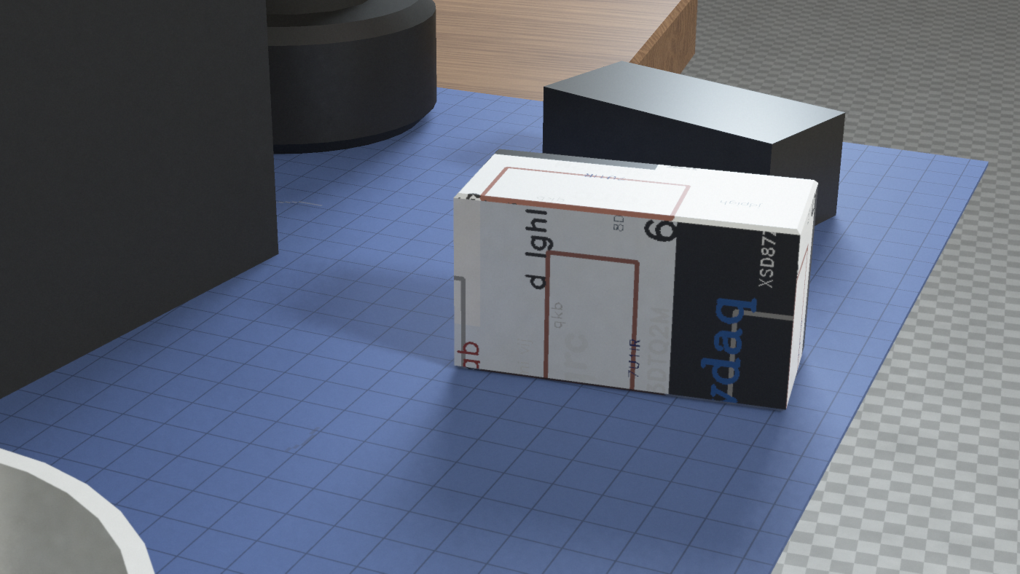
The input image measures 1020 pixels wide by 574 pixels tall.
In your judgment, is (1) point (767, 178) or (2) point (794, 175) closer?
(1) point (767, 178)

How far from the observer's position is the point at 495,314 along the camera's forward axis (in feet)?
1.055

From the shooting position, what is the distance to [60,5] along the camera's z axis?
308 mm

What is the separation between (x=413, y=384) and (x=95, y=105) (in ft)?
0.268

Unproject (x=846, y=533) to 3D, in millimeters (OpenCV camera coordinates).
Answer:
(342, 250, 1684)

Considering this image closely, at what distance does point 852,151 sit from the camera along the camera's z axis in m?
0.454

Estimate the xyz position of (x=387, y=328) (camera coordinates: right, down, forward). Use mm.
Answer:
(-26, 9, 346)

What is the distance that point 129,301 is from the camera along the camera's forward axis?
1.121ft

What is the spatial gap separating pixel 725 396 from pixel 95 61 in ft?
0.447

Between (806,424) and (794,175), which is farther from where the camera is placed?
(794,175)

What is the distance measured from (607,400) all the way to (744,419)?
2.6 centimetres

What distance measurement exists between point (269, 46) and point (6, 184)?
13.8 cm

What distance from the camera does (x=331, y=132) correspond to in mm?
445

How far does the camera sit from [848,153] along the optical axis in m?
0.453

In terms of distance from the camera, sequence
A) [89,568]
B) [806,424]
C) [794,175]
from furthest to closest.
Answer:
[794,175], [806,424], [89,568]

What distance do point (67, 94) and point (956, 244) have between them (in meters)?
2.224

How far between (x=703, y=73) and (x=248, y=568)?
3.030 m

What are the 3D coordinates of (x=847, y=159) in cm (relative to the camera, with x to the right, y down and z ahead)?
(9.1, -3.5, 44.9)

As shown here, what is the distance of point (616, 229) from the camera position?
30.8cm

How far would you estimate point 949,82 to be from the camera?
3182 mm

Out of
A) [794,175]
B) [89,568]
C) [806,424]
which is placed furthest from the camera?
[794,175]

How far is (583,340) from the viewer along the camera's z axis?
318 mm
